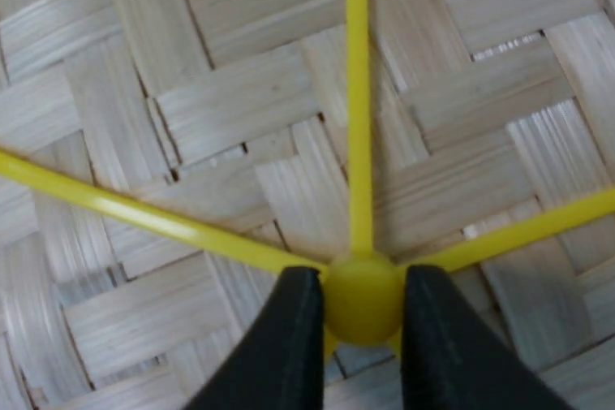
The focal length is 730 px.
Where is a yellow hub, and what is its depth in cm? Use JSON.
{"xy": [365, 278], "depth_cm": 11.5}
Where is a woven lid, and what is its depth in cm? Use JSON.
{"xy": [585, 49], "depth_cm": 12.9}
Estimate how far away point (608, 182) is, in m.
0.128
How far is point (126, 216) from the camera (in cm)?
13.2
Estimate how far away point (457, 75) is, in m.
0.129
